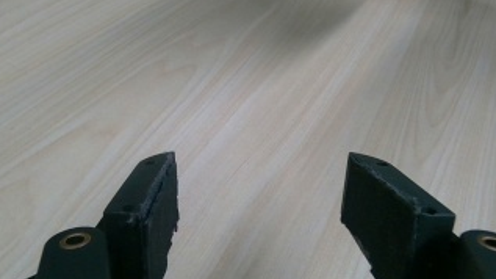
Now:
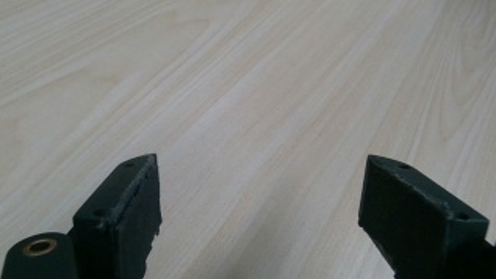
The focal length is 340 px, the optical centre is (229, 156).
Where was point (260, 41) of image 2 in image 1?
[244, 82]
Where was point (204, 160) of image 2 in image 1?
[198, 202]
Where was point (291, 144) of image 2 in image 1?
[277, 180]
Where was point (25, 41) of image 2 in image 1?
[30, 103]
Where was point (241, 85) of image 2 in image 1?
[229, 127]
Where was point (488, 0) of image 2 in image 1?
[458, 19]
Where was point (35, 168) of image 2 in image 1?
[47, 223]
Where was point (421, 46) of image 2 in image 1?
[396, 71]
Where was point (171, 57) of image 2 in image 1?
[163, 105]
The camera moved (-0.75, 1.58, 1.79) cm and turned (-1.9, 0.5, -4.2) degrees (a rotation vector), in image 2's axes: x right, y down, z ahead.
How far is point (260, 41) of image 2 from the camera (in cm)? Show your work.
Same point in image 1: (244, 82)
Lens distortion: small
Corrected for the turn = (244, 82) rotated by (1.9, -0.5, 4.2) degrees = (247, 71)
Parallax in y = 71 - 41 = 30 px
Pixels from centre = 71 - 156 = -85 px
Depth = (focal length × move down - pixels from centre × move ahead) / parallax = (340 × 1.58 - (-85) × 1.79) / 30 = (537.2 - (-152.15)) / 30 = 689.35 / 30 = 23.0 cm
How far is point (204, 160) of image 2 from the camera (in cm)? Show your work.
Same point in image 1: (198, 202)
Lens distortion: small
Corrected for the turn = (198, 202) rotated by (1.9, -0.5, 4.2) degrees = (192, 188)
Parallax in y = 188 - 160 = 28 px
Pixels from centre = 188 - 156 = 32 px
Depth = (focal length × move down - pixels from centre × move ahead) / parallax = (340 × 1.58 - 32 × 1.79) / 28 = (537.2 - 57.28) / 28 = 479.92 / 28 = 17.1 cm
